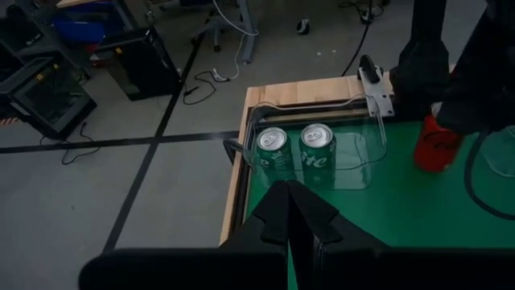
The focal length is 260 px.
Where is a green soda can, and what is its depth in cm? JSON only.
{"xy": [317, 143], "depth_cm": 44.5}
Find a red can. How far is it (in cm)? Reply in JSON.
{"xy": [438, 143], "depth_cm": 44.5}
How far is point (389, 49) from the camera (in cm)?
210.9
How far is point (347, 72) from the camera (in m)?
2.049
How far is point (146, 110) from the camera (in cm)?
230.4
